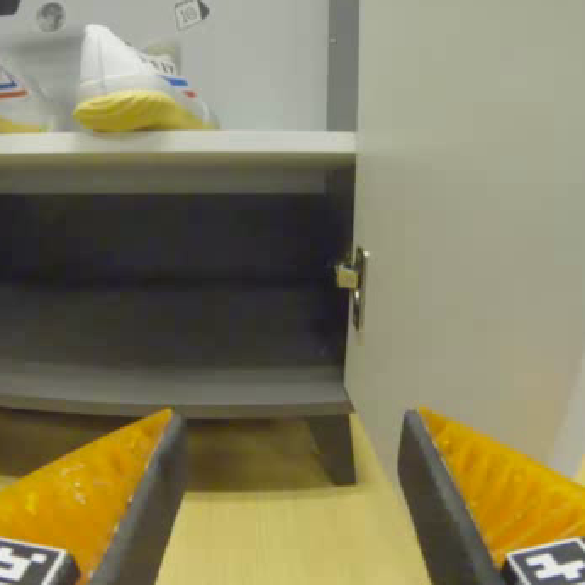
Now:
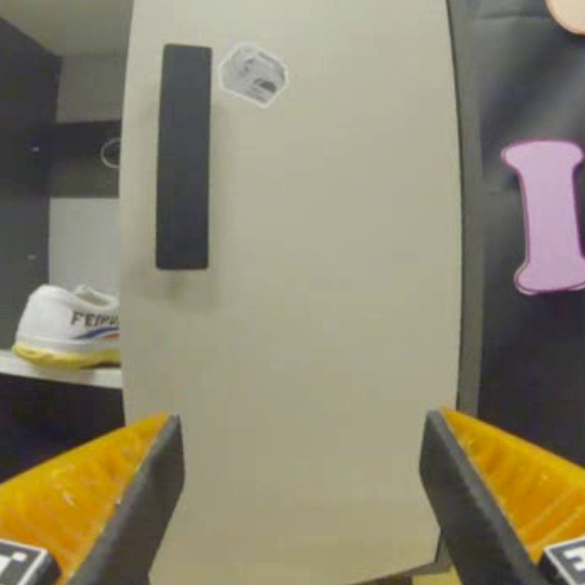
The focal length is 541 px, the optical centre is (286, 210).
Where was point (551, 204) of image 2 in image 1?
hidden
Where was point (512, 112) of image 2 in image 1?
out of view
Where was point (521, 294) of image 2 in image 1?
hidden
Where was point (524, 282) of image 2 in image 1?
hidden
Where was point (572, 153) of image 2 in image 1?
out of view
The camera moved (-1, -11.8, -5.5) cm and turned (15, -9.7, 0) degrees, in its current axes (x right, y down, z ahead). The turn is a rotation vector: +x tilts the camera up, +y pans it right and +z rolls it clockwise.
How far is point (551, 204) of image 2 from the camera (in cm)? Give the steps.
In image 1: hidden, so can't triangulate
Depth ≈ 89.6 cm
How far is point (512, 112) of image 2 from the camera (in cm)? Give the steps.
In image 1: out of view, so can't triangulate
Depth ≈ 92.9 cm
